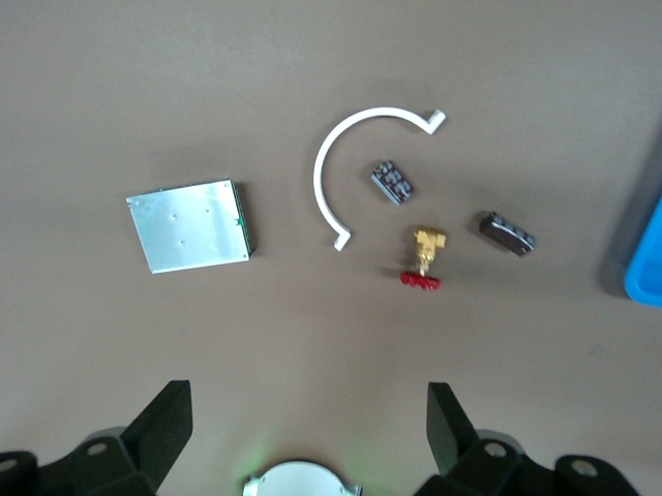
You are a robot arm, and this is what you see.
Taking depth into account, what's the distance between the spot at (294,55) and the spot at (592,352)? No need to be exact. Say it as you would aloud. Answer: Five hundred fifty-three millimetres.
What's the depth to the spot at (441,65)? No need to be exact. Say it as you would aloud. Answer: Four hundred forty-four millimetres.
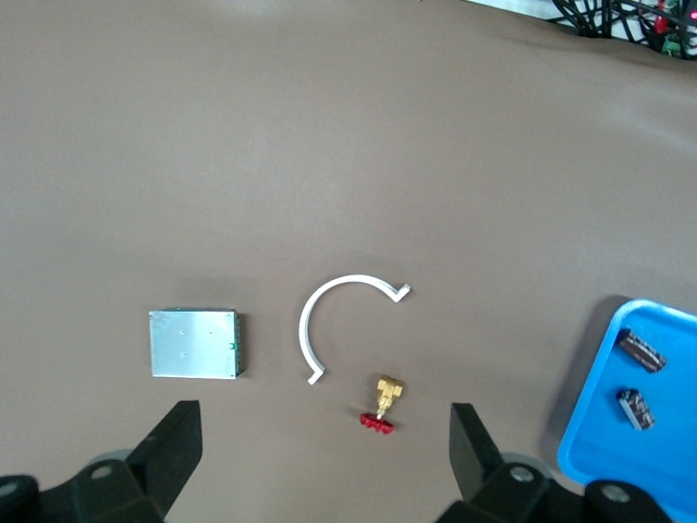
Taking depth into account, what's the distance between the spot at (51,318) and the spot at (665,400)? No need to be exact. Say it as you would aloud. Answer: Nine hundred twenty-nine millimetres.
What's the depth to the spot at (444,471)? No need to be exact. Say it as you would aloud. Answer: Six hundred seventeen millimetres.
